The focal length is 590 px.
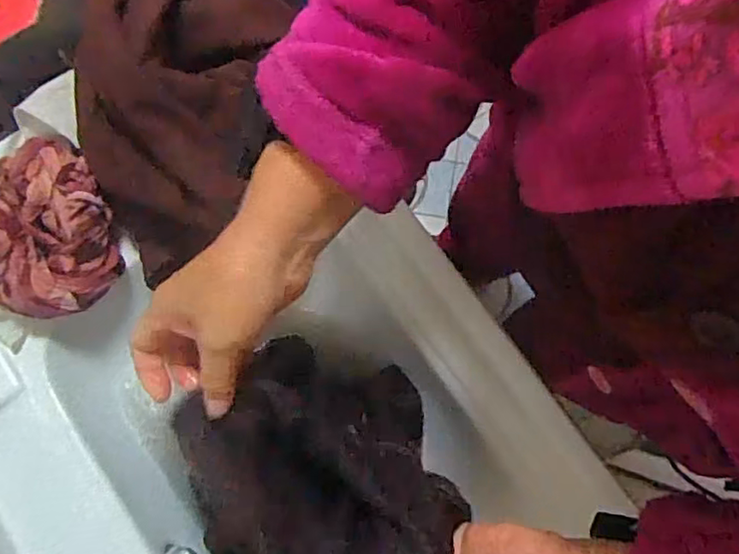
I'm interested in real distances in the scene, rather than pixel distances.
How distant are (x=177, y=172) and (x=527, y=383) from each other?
0.345 metres

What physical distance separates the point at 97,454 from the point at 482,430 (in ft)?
1.147

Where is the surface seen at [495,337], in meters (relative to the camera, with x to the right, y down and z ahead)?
(0.113, 0.054, 0.543)

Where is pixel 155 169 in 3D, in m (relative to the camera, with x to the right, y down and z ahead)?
(-0.167, -0.084, 0.451)

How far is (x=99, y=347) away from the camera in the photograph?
57.3cm

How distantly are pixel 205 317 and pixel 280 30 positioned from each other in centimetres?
30.0

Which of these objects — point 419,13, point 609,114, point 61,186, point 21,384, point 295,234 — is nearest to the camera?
point 609,114

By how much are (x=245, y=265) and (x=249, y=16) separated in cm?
28.6

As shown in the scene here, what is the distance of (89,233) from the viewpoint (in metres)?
0.493

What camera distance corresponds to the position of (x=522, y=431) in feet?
1.701

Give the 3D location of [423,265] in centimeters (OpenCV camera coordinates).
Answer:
(5.0, -1.2, 55.5)

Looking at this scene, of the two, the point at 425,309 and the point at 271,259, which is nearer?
the point at 271,259

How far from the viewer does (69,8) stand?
18.50 inches

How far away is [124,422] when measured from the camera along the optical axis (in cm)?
57.9

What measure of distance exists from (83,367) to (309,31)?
417mm

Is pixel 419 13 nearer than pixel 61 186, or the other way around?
pixel 419 13

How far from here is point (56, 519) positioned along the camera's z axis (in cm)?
51.6

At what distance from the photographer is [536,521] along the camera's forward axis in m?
0.485

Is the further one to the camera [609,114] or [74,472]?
[74,472]

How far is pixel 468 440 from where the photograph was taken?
1.710 ft

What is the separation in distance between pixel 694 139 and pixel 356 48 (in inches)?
6.80

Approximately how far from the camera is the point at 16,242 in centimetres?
48.8

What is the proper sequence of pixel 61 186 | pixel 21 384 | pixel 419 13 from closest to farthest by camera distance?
pixel 419 13, pixel 61 186, pixel 21 384
